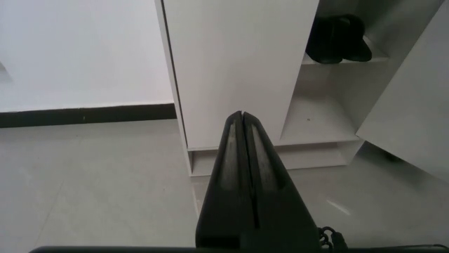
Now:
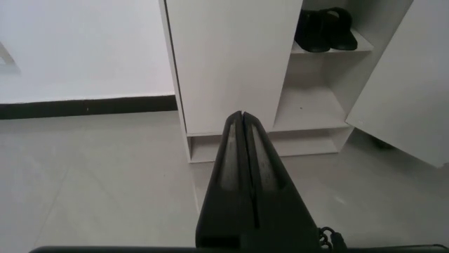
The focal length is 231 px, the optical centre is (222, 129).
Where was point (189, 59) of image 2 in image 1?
[190, 73]
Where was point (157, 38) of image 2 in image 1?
[157, 45]
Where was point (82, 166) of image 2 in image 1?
[77, 180]
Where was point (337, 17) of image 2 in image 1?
[348, 23]
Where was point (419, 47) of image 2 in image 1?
[443, 60]
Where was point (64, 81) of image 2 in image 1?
[59, 89]
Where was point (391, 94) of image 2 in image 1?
[408, 109]
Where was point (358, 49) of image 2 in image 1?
[373, 60]
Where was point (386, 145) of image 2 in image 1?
[397, 158]
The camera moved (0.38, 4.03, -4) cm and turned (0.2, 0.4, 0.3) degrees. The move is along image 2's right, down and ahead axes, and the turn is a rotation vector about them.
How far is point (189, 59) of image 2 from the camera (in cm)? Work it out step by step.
Match in image 1: (190, 73)
Lens distortion: small
With the camera's turn undone = (190, 73) rotated by (-0.2, -0.4, -0.3) degrees = (188, 74)
Shift in y = 74 − 59 = 15 px
Pixels from centre = 74 − 129 = -55 px
Depth = (focal length × move down − pixels from centre × move ahead) / shift = (231 × 4.03 − (-55) × (-4)) / 15 = (930.93 − 220) / 15 = 710.93 / 15 = 47.4 cm
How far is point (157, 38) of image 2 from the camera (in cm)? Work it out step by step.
Match in image 1: (157, 45)
Lens distortion: small
With the camera's turn undone = (157, 45) rotated by (-0.2, -0.4, -0.3) degrees = (155, 46)
Shift in y = 46 − 38 = 8 px, too small to triangulate
Depth ≈ 72.3 cm
